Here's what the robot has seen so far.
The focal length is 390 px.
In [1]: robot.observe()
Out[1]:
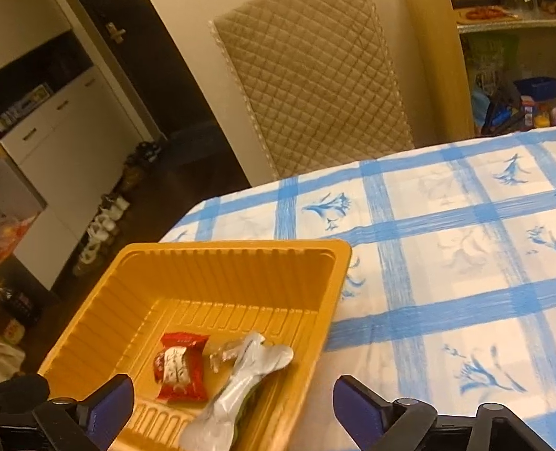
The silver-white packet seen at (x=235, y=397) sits 11.0 in from the camera.
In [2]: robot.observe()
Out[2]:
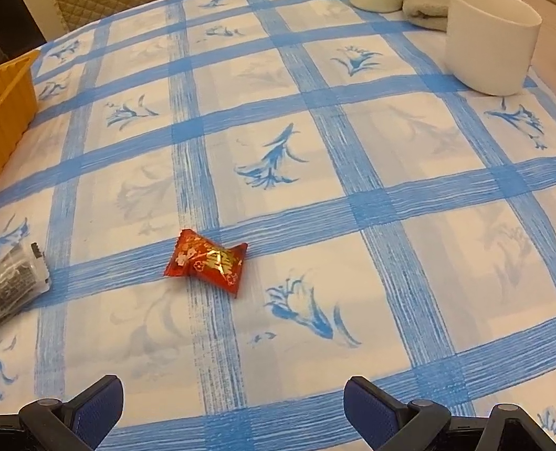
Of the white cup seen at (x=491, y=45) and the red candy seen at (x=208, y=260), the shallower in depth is the red candy.
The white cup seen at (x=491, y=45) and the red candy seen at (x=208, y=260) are 11.0 in apart.
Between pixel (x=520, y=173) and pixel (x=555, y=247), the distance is 2.5 in.
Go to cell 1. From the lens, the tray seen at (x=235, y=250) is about 14.1 in away.
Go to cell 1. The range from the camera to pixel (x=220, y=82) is 49.4 in.
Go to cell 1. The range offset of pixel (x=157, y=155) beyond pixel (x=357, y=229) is 99.8 in.
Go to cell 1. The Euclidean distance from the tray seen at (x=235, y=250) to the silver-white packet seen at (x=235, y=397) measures 5.3 in.
